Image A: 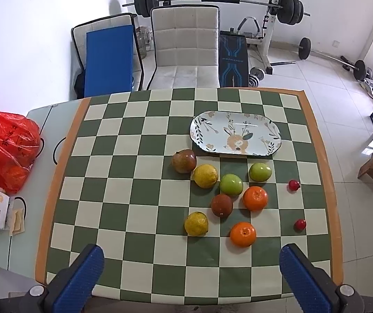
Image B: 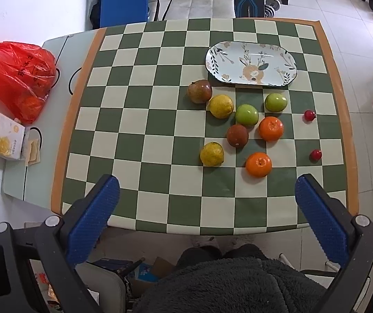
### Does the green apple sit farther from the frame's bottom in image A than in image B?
no

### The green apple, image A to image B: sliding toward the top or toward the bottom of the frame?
toward the top

